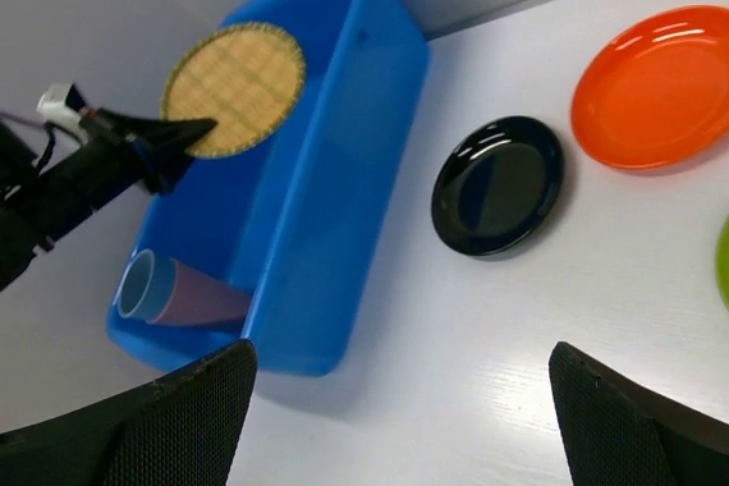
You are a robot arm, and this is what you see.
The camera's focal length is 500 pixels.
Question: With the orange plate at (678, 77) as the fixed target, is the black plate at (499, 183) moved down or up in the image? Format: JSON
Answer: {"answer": "up"}

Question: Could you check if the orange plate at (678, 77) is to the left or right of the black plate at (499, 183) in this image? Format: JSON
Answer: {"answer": "right"}

